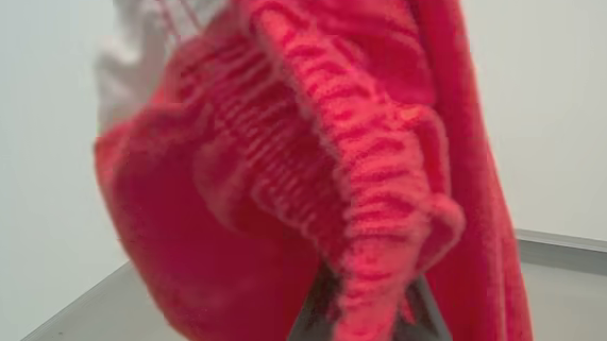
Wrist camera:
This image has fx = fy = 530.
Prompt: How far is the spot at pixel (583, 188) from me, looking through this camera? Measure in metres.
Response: 0.750

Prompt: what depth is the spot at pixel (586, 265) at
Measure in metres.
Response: 0.827

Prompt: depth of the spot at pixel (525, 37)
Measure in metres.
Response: 0.710

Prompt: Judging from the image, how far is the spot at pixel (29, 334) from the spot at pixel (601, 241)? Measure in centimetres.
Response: 88.7

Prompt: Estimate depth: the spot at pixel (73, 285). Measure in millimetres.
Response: 851

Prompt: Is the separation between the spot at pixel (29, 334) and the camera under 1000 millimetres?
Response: yes

